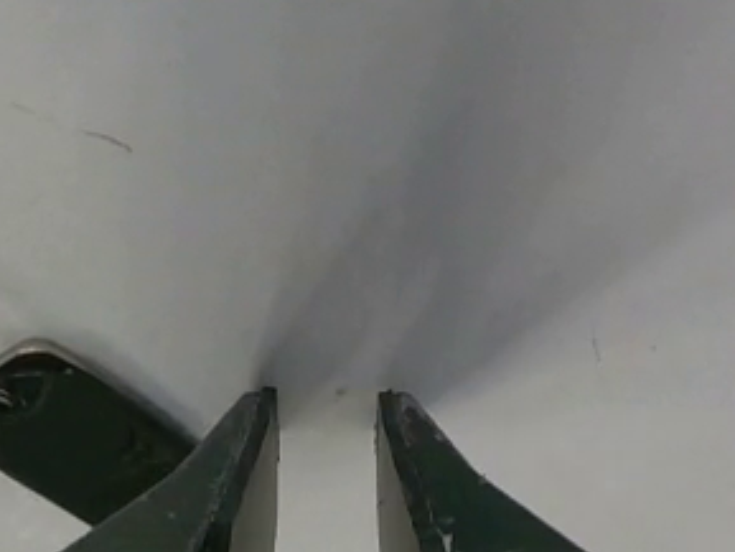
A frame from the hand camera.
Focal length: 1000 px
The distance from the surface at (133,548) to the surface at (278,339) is 61 mm.
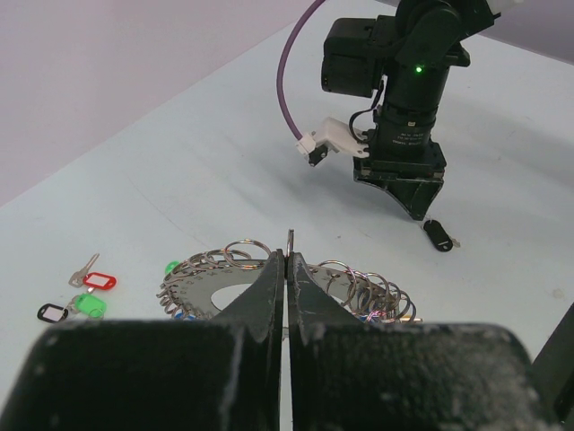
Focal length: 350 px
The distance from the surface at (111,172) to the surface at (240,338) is 636 mm.
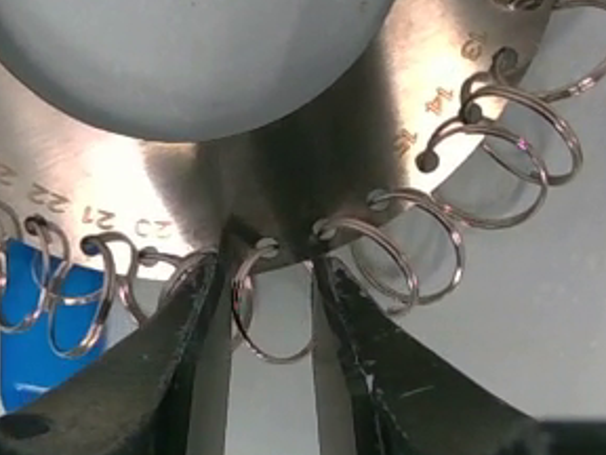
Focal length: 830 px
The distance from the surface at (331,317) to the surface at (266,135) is 51 mm.
